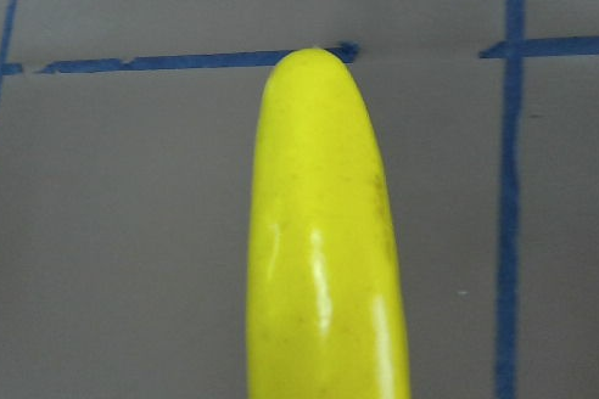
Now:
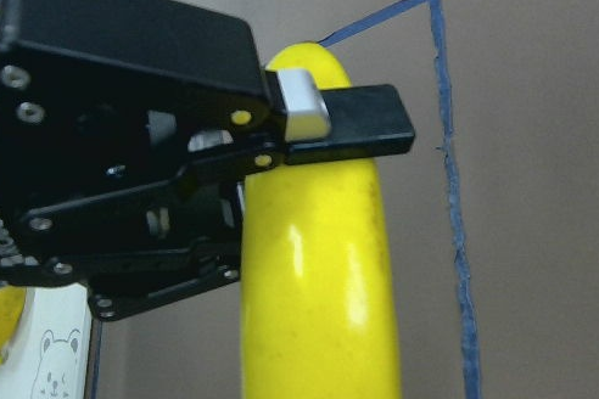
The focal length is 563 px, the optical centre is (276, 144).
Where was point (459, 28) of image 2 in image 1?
[5, 109]
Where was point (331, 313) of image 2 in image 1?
out of view
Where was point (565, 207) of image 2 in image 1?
[18, 268]
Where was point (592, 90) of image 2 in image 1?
[53, 194]
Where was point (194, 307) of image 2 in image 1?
out of view
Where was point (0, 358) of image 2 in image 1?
out of view
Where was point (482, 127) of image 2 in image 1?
out of view
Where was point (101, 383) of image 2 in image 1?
out of view
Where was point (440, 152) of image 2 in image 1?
out of view
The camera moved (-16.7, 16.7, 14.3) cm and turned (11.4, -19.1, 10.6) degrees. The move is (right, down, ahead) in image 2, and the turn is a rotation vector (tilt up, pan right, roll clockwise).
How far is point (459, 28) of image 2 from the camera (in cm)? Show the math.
In image 1: (5, 109)
Lens distortion: small
Corrected for the turn = (5, 109) rotated by (-11.4, 19.1, -10.6) degrees = (217, 250)
Shift in x = 217 − 459 = -242 px
Pixels from centre = 217 − 276 = -59 px
Depth = (focal length × move right − pixels from centre × move ahead) ÷ shift = (563 × (-16.7) − (-59) × 14.3) ÷ (-242) = (-9402.1 − (-843.7)) ÷ (-242) = -8558.4 ÷ (-242) = 35.4 cm
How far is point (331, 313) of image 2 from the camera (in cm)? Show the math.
In image 1: out of view, so can't triangulate
Depth by eye ≈ 13.9 cm
